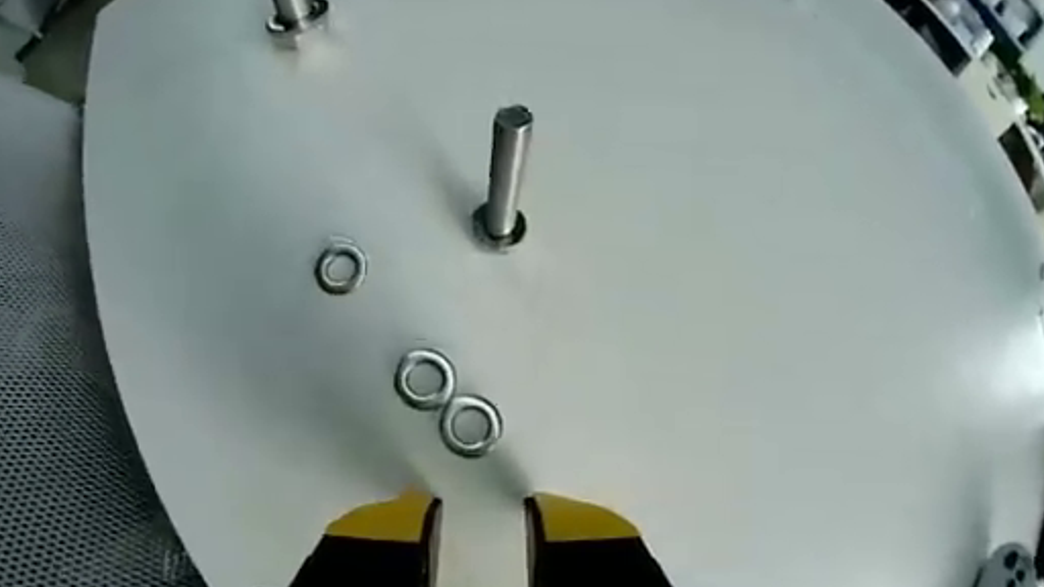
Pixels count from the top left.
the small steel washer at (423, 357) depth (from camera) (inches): 5
